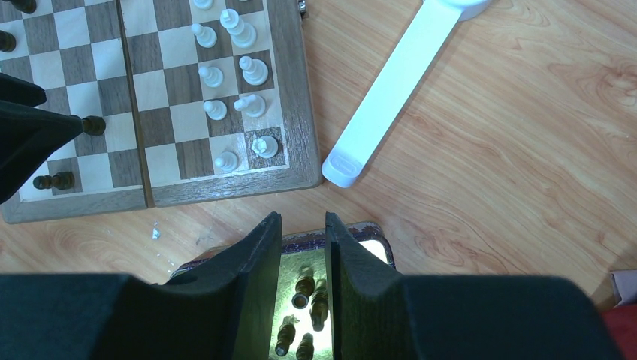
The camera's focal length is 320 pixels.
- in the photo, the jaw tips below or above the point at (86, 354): Above.
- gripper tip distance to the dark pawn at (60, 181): 243 millimeters.
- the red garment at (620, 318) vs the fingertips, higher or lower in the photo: Lower.
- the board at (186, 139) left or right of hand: Left.
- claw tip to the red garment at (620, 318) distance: 265 millimeters.
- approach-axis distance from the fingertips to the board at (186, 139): 115 millimeters.
